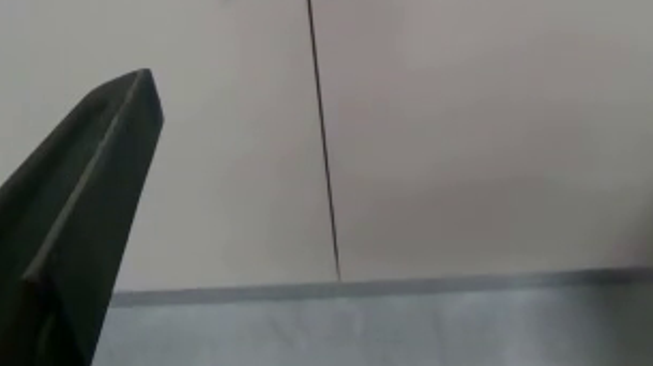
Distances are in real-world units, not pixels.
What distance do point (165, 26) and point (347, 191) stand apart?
0.824 feet

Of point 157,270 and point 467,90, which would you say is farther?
point 157,270

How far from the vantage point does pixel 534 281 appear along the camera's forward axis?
90.4 cm

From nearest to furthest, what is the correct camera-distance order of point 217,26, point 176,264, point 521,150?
1. point 217,26
2. point 521,150
3. point 176,264

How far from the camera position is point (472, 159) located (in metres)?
0.672

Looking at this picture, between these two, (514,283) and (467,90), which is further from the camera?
(514,283)

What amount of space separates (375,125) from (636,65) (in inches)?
9.30

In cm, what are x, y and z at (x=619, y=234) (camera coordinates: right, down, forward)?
(32.8, 5.7, 76.4)

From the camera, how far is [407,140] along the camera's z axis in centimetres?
65.1

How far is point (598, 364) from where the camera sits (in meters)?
0.843

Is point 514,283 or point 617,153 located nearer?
point 617,153

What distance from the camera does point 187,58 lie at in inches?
22.84

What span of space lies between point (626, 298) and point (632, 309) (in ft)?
0.051

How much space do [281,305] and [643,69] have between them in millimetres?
540

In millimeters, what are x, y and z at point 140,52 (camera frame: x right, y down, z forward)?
(-152, -109, 575)

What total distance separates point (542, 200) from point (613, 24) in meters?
0.224

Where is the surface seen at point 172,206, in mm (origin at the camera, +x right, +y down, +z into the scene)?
(-155, 22, 725)

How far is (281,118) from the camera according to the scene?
63.0 centimetres

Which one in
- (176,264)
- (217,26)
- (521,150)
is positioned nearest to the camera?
(217,26)

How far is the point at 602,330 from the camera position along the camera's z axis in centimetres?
86.8

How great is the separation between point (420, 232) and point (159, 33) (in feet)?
1.161

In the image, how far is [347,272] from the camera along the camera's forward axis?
81.3cm

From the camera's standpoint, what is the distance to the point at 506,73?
590mm
